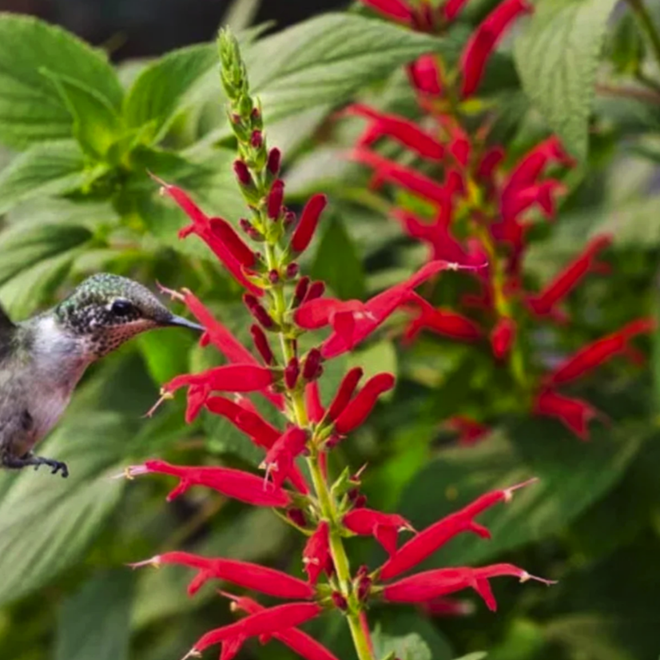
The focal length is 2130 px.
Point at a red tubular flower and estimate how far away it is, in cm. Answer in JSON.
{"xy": [234, 574], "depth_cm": 38.4}
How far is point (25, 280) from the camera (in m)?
0.46
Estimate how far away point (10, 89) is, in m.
0.48
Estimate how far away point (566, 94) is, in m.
0.48
